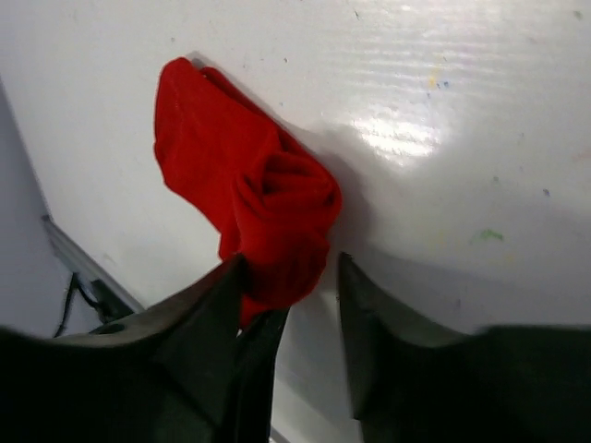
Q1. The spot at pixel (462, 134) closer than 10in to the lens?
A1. Yep.

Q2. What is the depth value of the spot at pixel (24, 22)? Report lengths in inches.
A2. 12.5in.

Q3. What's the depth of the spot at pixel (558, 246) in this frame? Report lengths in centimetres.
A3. 10.0cm.

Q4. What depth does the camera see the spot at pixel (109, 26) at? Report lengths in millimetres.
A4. 220mm.

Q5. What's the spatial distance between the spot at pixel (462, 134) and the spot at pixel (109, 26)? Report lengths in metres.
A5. 0.221m.

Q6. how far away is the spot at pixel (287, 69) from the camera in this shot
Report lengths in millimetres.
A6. 140mm.

